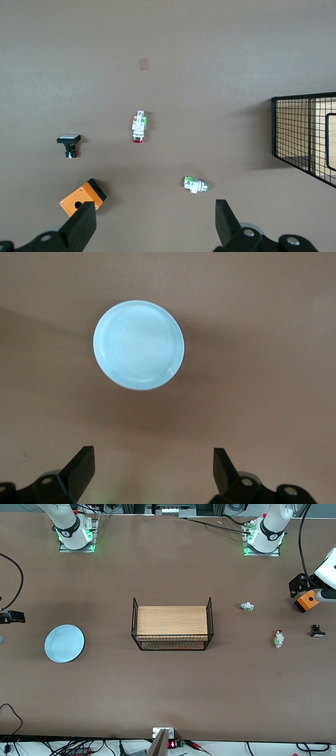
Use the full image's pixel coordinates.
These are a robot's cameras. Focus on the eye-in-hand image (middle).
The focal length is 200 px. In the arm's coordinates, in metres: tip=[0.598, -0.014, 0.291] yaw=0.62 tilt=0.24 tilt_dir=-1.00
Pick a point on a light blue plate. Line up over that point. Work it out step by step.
Light blue plate: at (138, 345)
Going straight down, the gripper lands at: (164, 358)
Offset right in the image ≈ -0.052 m
Offset up in the image ≈ 0.030 m
Image right, in the arm's axes = (cos(yaw), sin(yaw)) = (cos(0.62), sin(0.62)) = (0.814, 0.581)
Image up, in the arm's axes = (-sin(yaw), cos(yaw)) = (-0.581, 0.814)
Move = offset right * image right + offset up * image up = -0.052 * (0.814, 0.581) + 0.030 * (-0.581, 0.814) = (-0.060, -0.006) m
Target = tip + move = (0.598, -0.014) + (-0.060, -0.006) = (0.538, -0.020) m
Distance to move = sqrt((-0.060)^2 + (-0.006)^2) = 0.060 m
Already lined up (within 0.02 m)? 0.060 >= 0.02, so no
